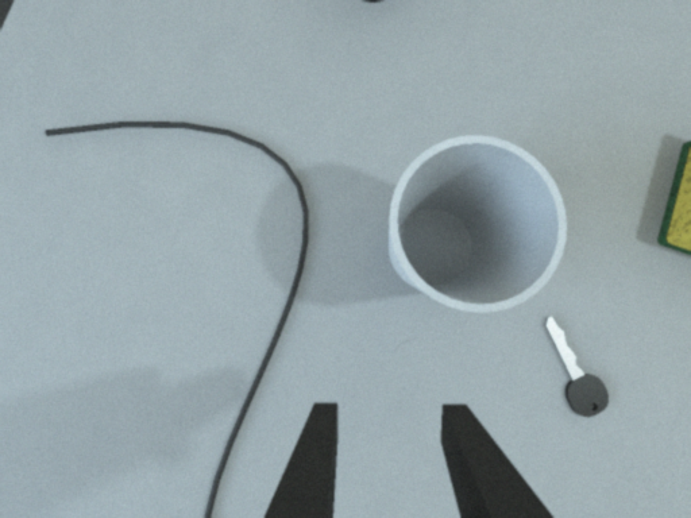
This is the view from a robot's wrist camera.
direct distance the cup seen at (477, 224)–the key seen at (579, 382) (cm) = 9.8
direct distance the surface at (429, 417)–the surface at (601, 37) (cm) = 23.2
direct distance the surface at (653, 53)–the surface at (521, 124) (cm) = 8.9
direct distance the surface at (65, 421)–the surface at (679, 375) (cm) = 31.6
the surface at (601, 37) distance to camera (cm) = 25.9
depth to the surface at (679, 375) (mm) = 242
